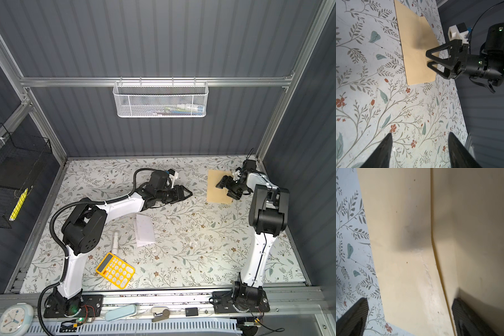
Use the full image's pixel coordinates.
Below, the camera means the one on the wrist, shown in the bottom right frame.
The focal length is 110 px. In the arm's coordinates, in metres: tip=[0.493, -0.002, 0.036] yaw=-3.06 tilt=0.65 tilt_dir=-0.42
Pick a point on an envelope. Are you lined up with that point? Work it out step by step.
Envelope: at (403, 215)
Spot straight below the gripper: (422, 288)
Gap right in the picture ≈ -0.023 m
Gap up in the picture ≈ 0.072 m
Picture right, in the arm's axes = (cos(yaw), sin(yaw)) = (cos(-3.06), sin(-3.06)) = (-0.997, -0.082)
Picture up, in the arm's axes = (-sin(yaw), cos(yaw)) = (0.082, -0.997)
Move = gap right × picture right + gap up × picture up = -0.023 × (-0.997, -0.082) + 0.072 × (0.082, -0.997) = (0.029, -0.070) m
Goal = tip + move = (0.493, -0.002) + (0.029, -0.070) = (0.522, -0.072) m
Length of the move = √(0.029² + (-0.070)²) = 0.076 m
Lined up (within 0.02 m)? 0.076 ≥ 0.02, so no
